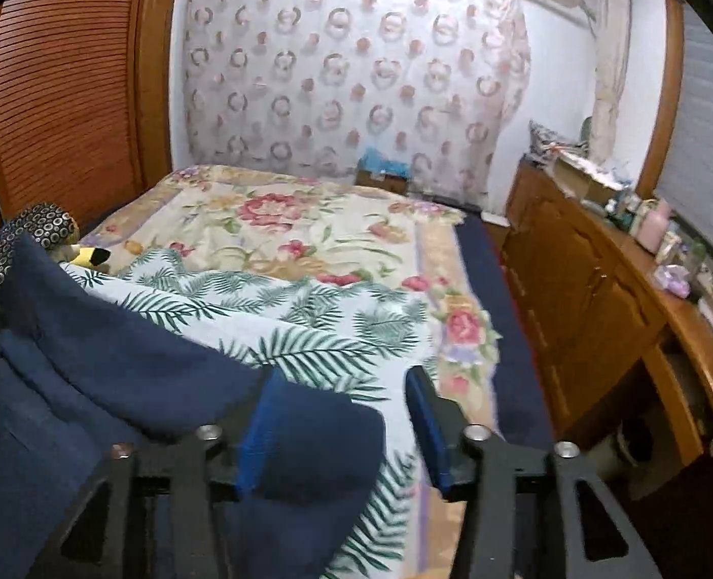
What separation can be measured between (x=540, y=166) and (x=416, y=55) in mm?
954

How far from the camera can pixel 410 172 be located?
1844 mm

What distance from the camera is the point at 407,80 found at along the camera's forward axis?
150.8 cm

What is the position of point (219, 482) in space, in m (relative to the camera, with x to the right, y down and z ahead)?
(-0.032, 0.046, 0.059)

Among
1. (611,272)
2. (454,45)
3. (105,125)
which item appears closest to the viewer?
(105,125)

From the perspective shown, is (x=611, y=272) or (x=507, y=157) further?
(x=507, y=157)

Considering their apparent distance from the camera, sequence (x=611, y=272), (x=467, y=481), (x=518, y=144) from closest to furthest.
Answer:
(x=467, y=481) < (x=611, y=272) < (x=518, y=144)

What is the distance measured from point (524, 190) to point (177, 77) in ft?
7.81

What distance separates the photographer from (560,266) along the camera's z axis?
1246 millimetres

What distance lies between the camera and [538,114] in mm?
1490

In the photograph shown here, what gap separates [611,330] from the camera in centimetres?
85.5

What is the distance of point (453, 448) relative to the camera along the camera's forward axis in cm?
7.5

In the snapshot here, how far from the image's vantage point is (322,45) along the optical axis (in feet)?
4.62

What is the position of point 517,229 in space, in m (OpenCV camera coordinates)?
(0.989, -0.365, 1.724)

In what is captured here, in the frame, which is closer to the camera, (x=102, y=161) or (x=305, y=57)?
(x=102, y=161)

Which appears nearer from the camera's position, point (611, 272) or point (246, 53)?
point (611, 272)

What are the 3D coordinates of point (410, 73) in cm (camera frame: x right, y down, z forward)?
(32.2, -124.1, 148.0)

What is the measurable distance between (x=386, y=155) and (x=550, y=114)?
3.731ft

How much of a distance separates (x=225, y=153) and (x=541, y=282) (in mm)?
2074

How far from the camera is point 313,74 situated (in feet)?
5.01

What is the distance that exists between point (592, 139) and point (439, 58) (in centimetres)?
99.6

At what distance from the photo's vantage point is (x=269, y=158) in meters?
1.87

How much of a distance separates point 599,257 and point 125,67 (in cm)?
198.5
